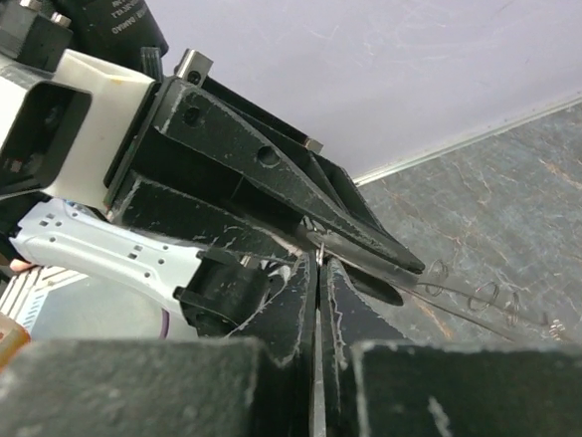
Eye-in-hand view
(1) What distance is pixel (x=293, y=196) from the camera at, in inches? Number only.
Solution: 6.9
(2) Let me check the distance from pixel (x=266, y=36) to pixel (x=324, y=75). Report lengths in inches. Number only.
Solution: 4.0
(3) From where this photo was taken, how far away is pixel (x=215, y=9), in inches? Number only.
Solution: 22.3
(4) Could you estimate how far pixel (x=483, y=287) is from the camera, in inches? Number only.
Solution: 18.2
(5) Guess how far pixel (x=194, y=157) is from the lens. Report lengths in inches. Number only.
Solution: 7.2
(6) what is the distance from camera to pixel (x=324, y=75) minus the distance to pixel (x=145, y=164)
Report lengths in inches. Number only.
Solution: 18.1
